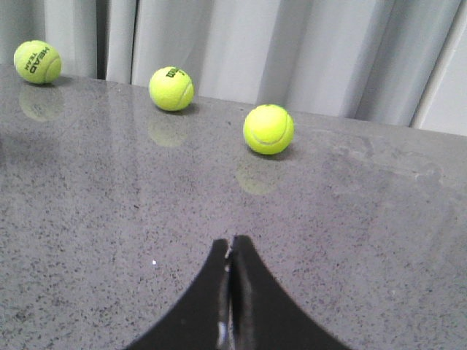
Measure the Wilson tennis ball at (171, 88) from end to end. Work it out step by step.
Real size ≈ 6.6 cm
Opposite edges: (171, 66), (171, 110)
Size in pixels = 110 − 66 = 44 px
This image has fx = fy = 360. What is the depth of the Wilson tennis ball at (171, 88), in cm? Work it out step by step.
Depth = focal length × real size ÷ size in pixels = 360 × 6.6 ÷ 44 = 54.0 cm
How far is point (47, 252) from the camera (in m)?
0.275
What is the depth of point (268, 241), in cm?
32.6
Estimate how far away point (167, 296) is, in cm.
25.6
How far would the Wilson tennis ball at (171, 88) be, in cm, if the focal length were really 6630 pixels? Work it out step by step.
Depth = focal length × real size ÷ size in pixels = 6630 × 6.6 ÷ 44 = 994.5 cm
